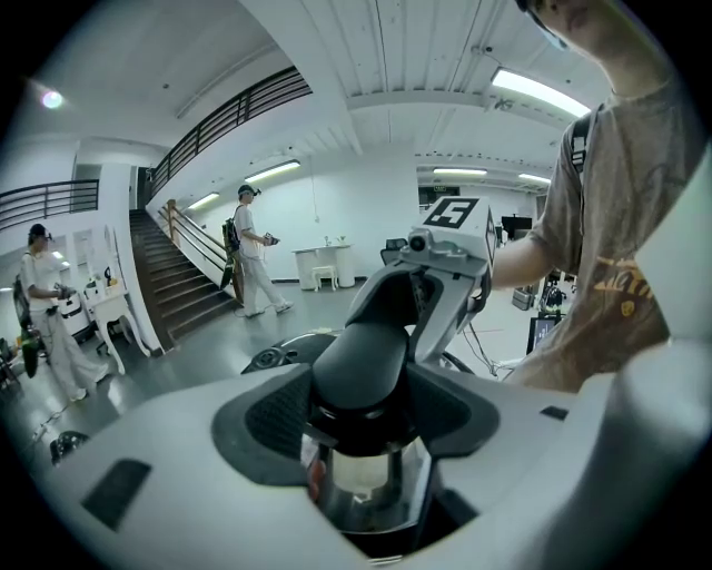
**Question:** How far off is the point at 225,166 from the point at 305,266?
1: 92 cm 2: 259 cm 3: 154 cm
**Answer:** 2

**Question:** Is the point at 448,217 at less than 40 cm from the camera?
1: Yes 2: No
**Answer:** 1

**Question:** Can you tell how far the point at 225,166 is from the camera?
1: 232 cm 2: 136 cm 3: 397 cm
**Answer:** 1

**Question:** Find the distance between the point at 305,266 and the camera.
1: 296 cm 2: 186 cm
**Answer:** 1

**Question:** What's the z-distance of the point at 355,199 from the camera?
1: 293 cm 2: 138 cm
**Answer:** 1

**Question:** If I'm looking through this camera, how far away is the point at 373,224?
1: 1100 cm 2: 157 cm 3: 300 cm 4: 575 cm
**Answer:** 3

